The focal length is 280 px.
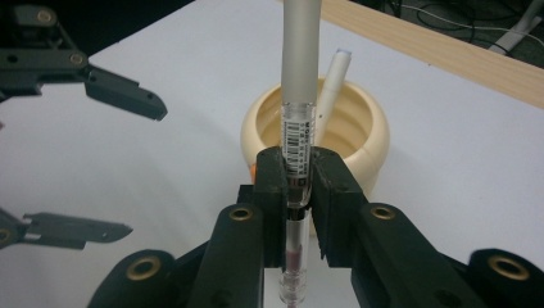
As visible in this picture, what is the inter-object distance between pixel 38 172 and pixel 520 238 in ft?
1.55

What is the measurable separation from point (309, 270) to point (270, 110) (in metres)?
0.13

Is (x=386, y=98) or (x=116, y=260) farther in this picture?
(x=386, y=98)

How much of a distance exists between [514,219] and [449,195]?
4.8 cm

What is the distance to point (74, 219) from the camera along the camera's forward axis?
0.13m

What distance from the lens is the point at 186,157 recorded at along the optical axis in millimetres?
304

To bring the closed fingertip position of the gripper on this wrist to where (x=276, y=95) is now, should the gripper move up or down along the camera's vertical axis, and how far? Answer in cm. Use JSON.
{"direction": "up", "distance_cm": 5.1}

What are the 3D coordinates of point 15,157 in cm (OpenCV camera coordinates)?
(-30.5, 0.4, 33.1)

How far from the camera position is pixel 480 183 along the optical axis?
249 mm

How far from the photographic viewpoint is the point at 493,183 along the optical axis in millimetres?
247

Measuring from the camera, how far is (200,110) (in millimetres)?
342

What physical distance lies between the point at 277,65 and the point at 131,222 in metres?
0.26

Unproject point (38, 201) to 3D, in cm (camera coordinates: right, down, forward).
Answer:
(-24.5, 5.1, 29.1)

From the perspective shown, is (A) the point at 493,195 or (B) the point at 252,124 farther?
(A) the point at 493,195

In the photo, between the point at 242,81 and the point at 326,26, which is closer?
the point at 242,81

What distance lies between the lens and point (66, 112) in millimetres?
366

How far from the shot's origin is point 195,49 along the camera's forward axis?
0.41 metres

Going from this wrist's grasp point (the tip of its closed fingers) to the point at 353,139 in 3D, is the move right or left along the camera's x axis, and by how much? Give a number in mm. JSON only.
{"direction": "right", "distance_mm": 60}

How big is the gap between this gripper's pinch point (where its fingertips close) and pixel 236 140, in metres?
0.20

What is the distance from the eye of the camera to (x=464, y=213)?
9.27 inches

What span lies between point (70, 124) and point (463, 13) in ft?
5.66

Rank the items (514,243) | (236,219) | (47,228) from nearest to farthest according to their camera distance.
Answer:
(236,219)
(47,228)
(514,243)

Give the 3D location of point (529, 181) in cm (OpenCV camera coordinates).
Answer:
(22.8, 2.5, 24.5)

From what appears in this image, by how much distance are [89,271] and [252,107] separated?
0.21m

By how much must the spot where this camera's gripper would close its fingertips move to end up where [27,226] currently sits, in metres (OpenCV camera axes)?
(-0.116, 0.026, 0.009)

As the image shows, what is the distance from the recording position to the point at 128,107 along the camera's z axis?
0.15m

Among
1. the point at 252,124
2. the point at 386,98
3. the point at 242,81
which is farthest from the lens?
the point at 242,81
